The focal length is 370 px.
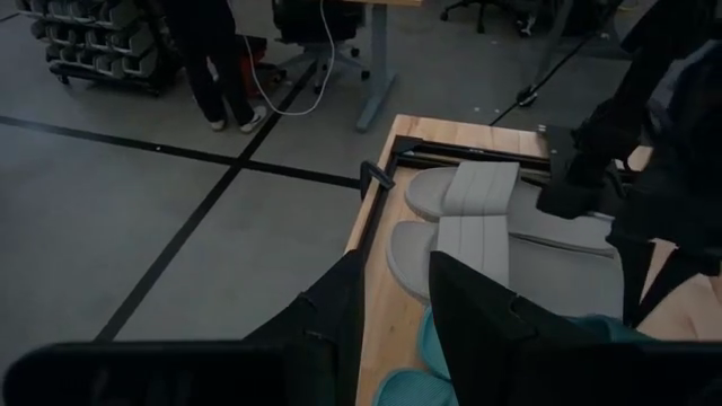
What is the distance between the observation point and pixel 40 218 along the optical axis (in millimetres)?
1820

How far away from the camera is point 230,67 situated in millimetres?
1991

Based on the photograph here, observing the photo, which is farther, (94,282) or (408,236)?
(94,282)

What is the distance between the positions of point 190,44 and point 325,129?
0.857 m

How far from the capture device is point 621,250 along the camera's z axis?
0.291 metres

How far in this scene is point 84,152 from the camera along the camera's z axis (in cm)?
217.7

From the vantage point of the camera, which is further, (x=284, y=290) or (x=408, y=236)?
(x=284, y=290)

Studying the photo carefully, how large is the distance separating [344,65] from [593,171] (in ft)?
9.083

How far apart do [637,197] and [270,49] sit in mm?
3010

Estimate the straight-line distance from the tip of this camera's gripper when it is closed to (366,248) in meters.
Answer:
0.520

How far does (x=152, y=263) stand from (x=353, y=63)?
189.5cm

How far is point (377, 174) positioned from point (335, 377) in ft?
2.183

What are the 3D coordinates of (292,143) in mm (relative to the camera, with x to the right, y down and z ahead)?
(-426, -376, 2202)

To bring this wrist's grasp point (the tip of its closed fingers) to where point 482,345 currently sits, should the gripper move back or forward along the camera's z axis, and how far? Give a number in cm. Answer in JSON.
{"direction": "back", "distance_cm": 4.1}

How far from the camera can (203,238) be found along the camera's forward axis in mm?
1720

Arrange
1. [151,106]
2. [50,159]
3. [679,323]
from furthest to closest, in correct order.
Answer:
[151,106] > [50,159] > [679,323]

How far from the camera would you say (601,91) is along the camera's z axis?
251.0 cm

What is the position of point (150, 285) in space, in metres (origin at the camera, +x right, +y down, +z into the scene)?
(-0.908, 0.340, 1.547)

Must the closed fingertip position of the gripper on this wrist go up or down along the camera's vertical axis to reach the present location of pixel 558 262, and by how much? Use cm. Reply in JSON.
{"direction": "down", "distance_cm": 4.2}

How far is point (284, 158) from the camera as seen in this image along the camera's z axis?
6.926ft

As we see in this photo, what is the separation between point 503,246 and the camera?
0.369 m

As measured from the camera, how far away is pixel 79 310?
4.840 ft

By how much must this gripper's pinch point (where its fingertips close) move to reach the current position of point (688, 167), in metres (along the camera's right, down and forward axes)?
(0.215, -0.046, 0.140)

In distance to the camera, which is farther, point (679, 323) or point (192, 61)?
point (192, 61)

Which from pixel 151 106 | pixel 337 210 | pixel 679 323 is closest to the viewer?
pixel 679 323

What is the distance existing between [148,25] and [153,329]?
2092 millimetres

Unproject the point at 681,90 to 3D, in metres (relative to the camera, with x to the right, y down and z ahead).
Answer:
(0.222, -0.080, 0.252)
